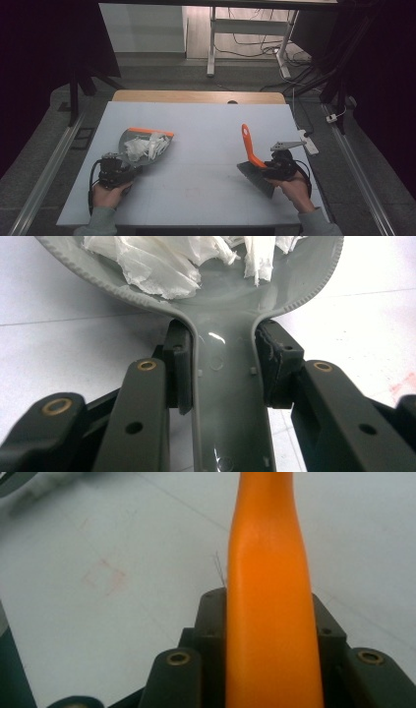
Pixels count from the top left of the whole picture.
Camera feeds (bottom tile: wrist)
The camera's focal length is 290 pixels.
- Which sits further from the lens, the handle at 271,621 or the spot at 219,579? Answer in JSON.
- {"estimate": "spot at 219,579"}
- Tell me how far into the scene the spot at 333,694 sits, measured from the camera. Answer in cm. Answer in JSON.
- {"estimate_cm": 7.5}
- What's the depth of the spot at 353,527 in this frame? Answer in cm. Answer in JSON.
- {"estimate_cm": 19.4}
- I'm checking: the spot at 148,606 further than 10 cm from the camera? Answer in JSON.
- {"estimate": true}
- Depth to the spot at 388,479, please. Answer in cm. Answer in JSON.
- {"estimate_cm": 20.3}
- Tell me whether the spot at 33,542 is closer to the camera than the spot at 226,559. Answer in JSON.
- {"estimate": false}
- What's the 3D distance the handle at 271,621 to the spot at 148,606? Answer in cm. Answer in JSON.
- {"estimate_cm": 17.1}
